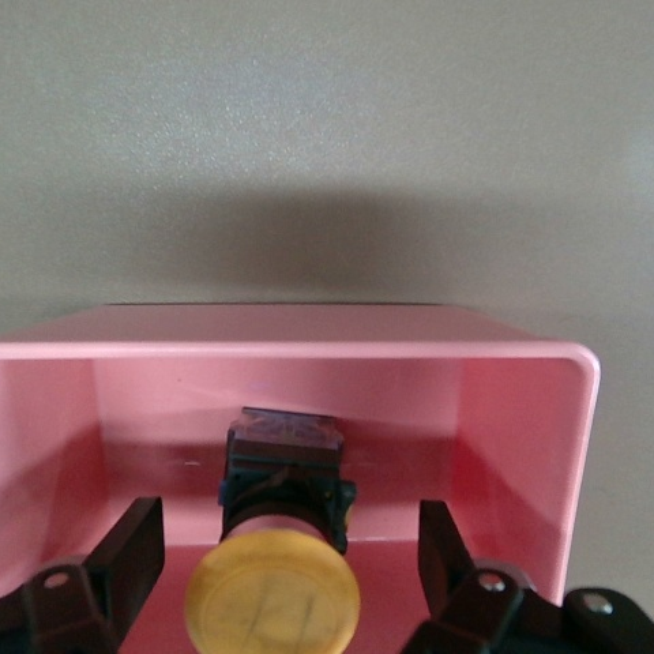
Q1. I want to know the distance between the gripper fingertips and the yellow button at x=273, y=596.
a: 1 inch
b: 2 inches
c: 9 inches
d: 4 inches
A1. b: 2 inches

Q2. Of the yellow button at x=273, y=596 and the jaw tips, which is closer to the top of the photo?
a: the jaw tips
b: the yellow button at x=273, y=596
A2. a: the jaw tips

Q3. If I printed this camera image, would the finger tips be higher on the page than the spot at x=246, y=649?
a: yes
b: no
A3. a: yes

